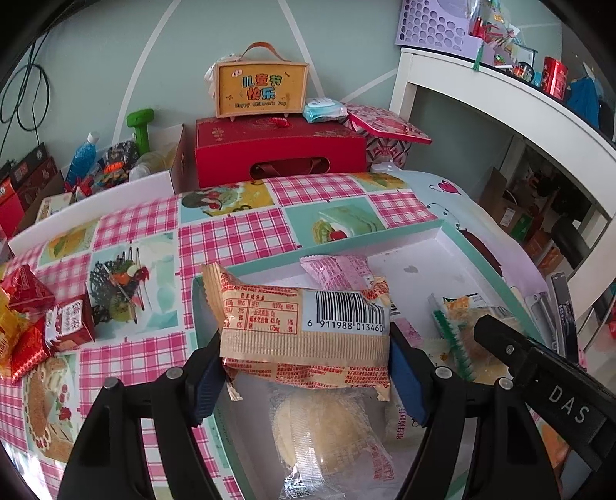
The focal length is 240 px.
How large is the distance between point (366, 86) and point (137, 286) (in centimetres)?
76.1

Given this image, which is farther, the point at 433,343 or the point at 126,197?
the point at 126,197

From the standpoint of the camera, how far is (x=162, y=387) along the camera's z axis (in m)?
0.062

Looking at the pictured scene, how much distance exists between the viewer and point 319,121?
46.4 cm

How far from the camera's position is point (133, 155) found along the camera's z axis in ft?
1.311

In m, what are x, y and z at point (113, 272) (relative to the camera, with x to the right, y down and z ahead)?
(-0.211, 0.008, 0.195)

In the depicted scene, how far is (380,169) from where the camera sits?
0.510m

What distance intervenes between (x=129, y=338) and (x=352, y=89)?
2.522 ft

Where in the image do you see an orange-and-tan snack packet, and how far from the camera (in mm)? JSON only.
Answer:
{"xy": [303, 327], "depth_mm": 89}

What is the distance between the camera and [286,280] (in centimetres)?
21.9

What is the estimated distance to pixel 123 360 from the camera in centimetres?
14.6

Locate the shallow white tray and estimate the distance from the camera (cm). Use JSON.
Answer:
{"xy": [369, 240], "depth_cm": 23.4}

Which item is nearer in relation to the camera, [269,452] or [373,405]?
[269,452]

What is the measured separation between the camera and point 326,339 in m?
0.089

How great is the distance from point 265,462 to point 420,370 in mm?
124

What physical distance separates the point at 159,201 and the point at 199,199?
61 millimetres

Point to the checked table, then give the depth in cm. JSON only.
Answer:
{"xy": [230, 234], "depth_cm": 24.6}

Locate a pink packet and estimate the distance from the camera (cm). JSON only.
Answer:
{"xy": [339, 271], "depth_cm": 18.1}

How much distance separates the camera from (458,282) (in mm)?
231

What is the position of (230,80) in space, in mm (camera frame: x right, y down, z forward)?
(-159, -385, 363)

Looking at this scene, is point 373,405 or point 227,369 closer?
point 227,369
